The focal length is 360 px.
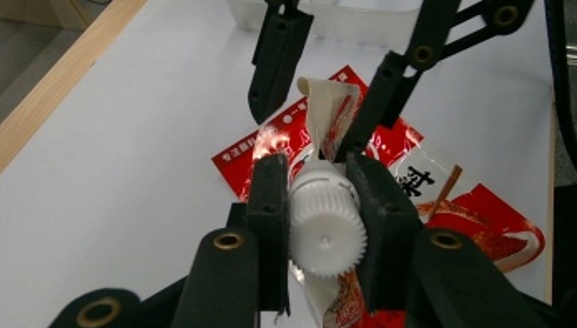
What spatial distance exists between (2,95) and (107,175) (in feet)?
4.665

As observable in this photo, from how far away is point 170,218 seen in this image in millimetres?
313

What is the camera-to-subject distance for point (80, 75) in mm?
465

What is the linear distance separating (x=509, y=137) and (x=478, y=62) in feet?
0.298

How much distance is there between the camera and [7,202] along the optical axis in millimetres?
348

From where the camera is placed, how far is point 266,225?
0.077m

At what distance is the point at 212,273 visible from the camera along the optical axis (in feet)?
0.205

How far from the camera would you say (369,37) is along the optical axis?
38.1 cm

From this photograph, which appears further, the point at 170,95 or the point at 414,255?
the point at 170,95

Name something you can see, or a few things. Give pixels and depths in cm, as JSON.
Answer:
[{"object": "ridged white plastic cap", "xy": [326, 232], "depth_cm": 8.4}]

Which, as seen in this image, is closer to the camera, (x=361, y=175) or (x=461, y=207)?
(x=361, y=175)

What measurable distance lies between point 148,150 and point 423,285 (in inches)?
13.17

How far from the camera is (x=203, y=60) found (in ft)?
1.363

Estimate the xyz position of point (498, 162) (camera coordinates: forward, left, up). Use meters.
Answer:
(0.297, -0.171, 0.001)

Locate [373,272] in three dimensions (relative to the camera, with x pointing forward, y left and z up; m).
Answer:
(0.079, -0.018, -0.023)

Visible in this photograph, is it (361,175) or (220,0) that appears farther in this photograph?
(220,0)

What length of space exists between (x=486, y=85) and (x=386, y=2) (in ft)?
0.517

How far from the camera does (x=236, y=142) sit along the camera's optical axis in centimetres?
32.7
